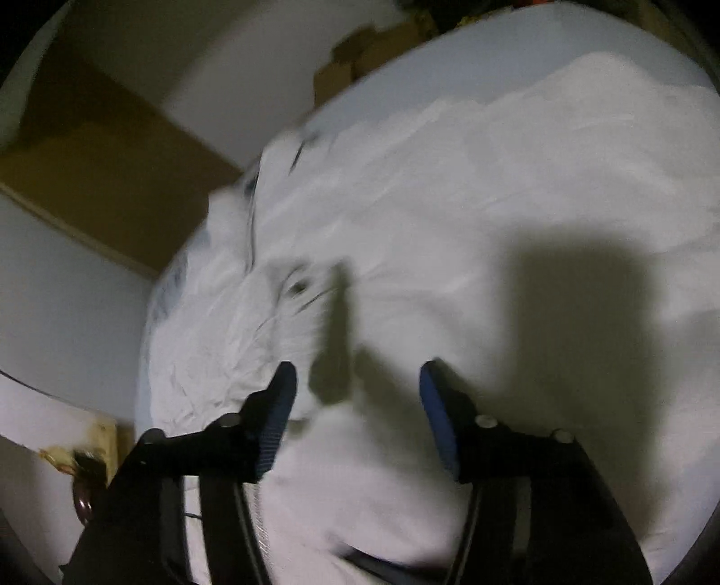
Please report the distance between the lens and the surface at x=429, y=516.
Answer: Roughly 8.0 centimeters.
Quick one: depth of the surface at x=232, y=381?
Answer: Estimated at 21.9 centimeters.
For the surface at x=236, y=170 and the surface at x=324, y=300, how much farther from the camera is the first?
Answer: About 136.0 centimeters.
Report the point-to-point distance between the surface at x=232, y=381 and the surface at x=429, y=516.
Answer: 19.7 centimeters or so.
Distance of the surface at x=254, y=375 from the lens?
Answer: About 20.1 centimeters.
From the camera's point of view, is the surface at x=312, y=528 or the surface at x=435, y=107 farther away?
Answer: I'd go with the surface at x=435, y=107.
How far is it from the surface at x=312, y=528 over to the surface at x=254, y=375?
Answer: Roughly 12.5 centimeters.
